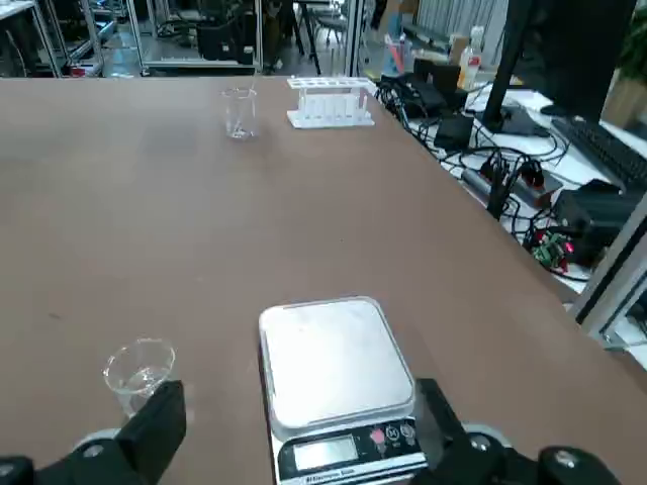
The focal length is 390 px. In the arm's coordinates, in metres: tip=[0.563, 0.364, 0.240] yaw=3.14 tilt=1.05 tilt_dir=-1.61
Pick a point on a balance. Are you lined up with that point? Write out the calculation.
Balance: pixel (338, 380)
Going straight down, the gripper lands: below the image
Error right in the image ≈ 0.034 m
Error up in the image ≈ 0.135 m
Image right, in the arm's axes = (cos(yaw), sin(yaw)) = (cos(3.14), sin(3.14)) = (-1.000, 0.002)
Image up, in the arm's axes = (-sin(yaw), cos(yaw)) = (-0.002, -1.000)
Move = error right * image right + error up * image up = 0.034 * (-1.000, 0.002) + 0.135 * (-0.002, -1.000) = (-0.034, -0.135) m
Goal = tip + move = (0.563, 0.364) + (-0.034, -0.135) = (0.529, 0.229) m
Length of the move = sqrt((-0.034)^2 + (-0.135)^2) = 0.139 m
Lined up (within 0.02 m)? 0.139 >= 0.02, so no
